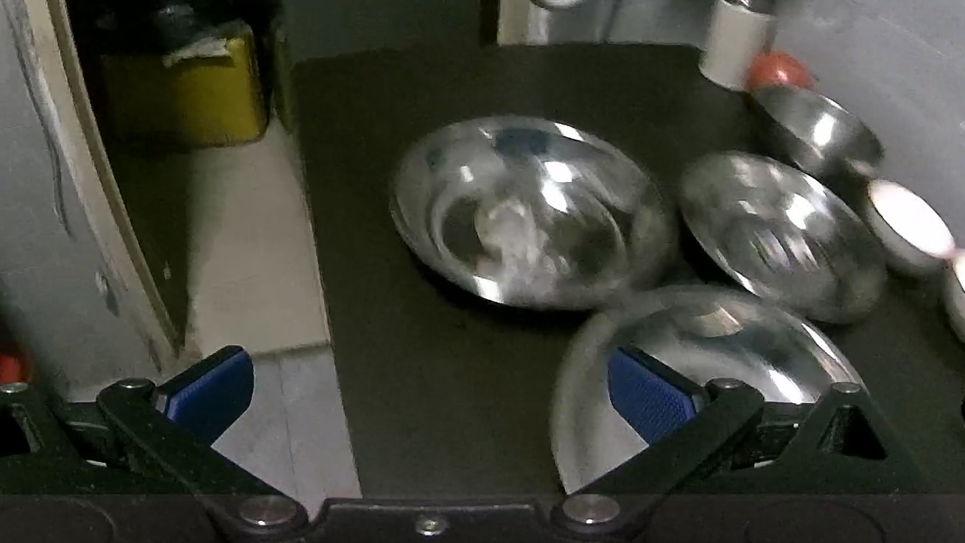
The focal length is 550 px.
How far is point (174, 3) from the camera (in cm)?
141.6
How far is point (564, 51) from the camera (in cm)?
55.6
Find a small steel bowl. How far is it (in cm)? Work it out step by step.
Location: (532, 214)
Endpoints: (391, 199), (676, 227)
Span in the image = sqrt((676 - 391)**2 + (227 - 199)**2) = 286 px
True span ~ 16.5 cm
Distance from the camera = focal length * true span / span in the image = 550 * 16.5 / 286 = 31.7 cm
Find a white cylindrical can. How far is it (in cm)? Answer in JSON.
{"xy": [741, 31], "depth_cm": 48.6}
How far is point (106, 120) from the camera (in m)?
0.873
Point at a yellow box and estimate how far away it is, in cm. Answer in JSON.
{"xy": [205, 101], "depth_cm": 162.4}
